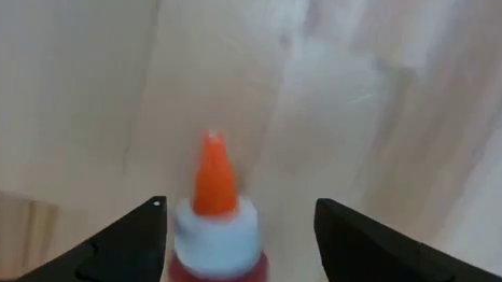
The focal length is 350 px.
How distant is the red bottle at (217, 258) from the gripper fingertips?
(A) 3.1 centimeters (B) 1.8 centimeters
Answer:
B
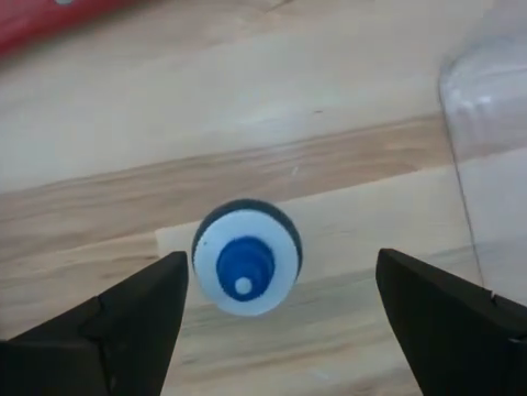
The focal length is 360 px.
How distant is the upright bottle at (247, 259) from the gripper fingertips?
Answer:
1.2 centimeters
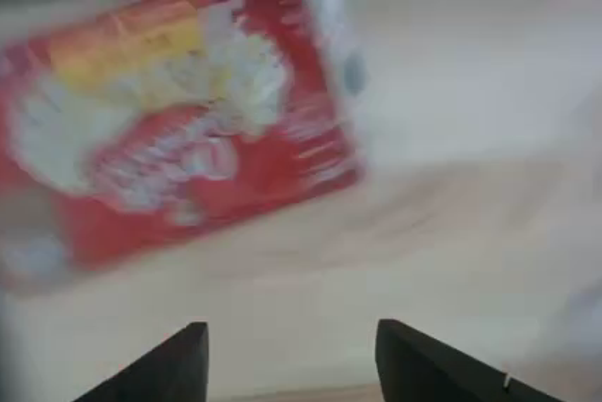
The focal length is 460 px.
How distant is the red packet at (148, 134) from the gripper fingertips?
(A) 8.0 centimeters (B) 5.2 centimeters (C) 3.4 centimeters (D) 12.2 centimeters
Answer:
D
